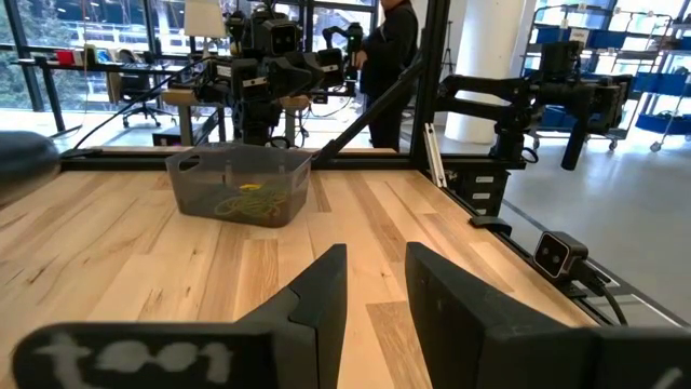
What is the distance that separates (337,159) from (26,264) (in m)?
0.55

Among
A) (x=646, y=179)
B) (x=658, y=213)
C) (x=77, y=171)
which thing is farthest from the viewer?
(x=646, y=179)

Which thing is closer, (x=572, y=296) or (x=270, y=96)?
(x=572, y=296)

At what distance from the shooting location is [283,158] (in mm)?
528

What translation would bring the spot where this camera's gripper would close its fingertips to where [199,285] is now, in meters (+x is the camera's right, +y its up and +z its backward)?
(-0.169, -0.074, -0.263)

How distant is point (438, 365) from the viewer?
8.1 cm

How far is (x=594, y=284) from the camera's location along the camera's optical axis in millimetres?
374

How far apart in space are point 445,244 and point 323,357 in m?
0.45

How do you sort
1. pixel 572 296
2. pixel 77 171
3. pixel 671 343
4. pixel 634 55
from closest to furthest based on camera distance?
1. pixel 671 343
2. pixel 572 296
3. pixel 77 171
4. pixel 634 55

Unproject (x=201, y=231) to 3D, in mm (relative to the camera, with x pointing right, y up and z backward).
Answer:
(-202, -46, -481)

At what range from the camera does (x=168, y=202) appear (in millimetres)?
560

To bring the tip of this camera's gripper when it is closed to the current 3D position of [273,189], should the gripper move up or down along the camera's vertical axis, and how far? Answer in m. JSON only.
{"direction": "up", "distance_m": 0.031}

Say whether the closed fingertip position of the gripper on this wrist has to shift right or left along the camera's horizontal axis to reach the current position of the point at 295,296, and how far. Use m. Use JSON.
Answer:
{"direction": "left", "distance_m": 0.021}

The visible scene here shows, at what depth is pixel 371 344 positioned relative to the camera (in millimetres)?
310

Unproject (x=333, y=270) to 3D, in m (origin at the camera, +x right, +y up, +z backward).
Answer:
(-0.004, -0.017, -0.084)

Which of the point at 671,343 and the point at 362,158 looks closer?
the point at 671,343

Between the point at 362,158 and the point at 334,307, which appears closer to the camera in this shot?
the point at 334,307

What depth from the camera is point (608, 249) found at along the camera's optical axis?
7.062 ft

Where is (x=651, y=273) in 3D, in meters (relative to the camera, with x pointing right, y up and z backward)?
(1.691, -0.419, -1.926)

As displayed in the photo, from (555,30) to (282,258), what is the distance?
4.59 meters

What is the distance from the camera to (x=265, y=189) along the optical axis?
0.48 meters

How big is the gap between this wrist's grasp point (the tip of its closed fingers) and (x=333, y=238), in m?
0.38

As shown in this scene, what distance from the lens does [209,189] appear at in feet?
1.61

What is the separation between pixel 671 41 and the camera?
379.0cm

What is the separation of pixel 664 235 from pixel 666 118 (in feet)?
8.65

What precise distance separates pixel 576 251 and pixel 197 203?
48.8cm

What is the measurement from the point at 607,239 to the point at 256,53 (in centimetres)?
257.0
